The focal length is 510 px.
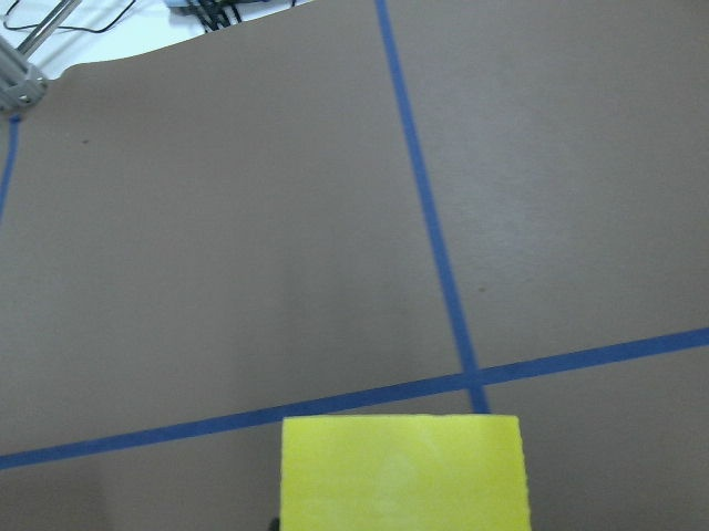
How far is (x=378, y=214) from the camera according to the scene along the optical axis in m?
0.371

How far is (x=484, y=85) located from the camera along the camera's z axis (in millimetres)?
402

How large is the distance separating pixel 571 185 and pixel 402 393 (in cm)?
18.1

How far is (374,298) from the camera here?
1.124 feet

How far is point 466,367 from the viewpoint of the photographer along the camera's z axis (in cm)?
30.9

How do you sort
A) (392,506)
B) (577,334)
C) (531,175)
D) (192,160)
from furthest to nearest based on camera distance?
(192,160) → (531,175) → (577,334) → (392,506)

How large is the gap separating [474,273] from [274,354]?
0.469 feet

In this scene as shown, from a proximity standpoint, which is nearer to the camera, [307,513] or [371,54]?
[307,513]

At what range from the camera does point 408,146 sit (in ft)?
1.287

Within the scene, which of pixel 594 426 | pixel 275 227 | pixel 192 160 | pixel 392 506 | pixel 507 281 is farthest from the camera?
pixel 192 160

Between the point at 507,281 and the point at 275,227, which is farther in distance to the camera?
the point at 275,227

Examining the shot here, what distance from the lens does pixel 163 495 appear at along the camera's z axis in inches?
12.46

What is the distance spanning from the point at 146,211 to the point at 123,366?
0.131 meters

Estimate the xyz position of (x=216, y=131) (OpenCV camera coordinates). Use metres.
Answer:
(-0.120, -0.116, 0.446)

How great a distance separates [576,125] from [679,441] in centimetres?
21.8

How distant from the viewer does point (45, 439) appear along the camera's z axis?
0.351m

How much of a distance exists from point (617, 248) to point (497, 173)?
94mm

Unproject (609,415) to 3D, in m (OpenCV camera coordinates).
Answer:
(0.140, 0.084, 0.280)

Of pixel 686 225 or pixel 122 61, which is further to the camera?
pixel 122 61

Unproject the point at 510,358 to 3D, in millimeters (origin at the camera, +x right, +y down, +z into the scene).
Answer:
(93, 57, 305)

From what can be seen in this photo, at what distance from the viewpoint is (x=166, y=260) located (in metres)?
0.396

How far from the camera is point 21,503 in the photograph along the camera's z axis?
335 millimetres

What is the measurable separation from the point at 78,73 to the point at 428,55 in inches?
14.26
